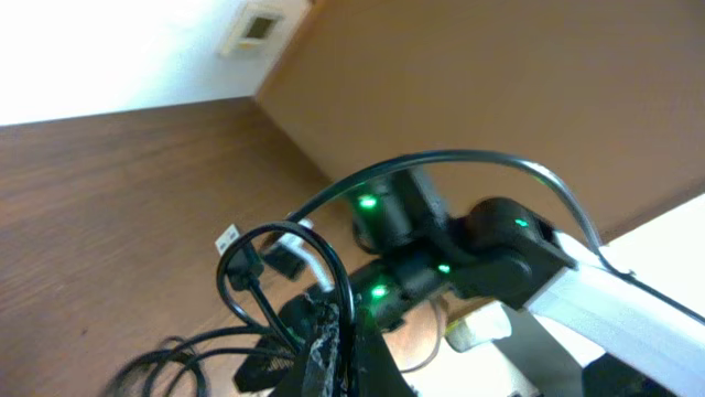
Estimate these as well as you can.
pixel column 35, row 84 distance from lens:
487 millimetres.
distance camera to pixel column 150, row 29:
557 millimetres.
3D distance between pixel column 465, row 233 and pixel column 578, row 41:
602 millimetres.
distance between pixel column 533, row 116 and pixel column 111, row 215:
786 millimetres.
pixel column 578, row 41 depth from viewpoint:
667 millimetres.
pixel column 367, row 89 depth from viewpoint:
873 millimetres.
